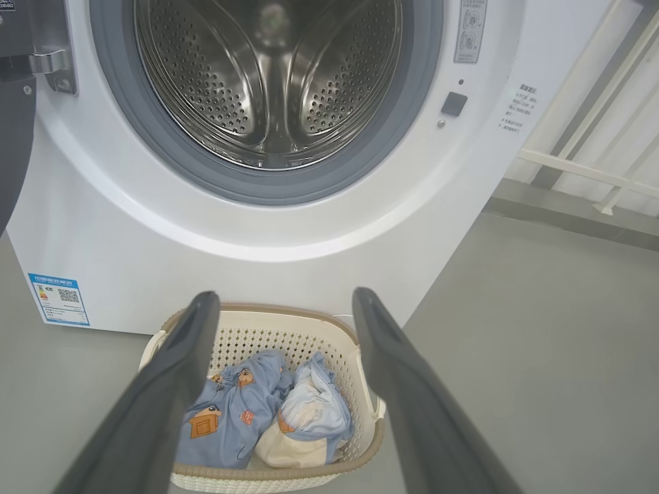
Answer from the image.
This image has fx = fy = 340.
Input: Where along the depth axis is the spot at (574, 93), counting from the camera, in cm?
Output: The depth of the spot at (574, 93) is 125.6 cm.
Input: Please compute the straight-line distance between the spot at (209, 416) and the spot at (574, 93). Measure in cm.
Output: As the crow flies, the spot at (209, 416) to the spot at (574, 93) is 153.6 cm.
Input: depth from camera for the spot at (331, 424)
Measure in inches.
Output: The camera is separated from the spot at (331, 424) by 16.6 in.
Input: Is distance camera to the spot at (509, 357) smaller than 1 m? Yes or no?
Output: Yes
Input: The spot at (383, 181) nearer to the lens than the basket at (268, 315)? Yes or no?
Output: Yes
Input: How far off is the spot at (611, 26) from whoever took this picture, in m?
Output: The distance between the lens and the spot at (611, 26) is 1.097 m.
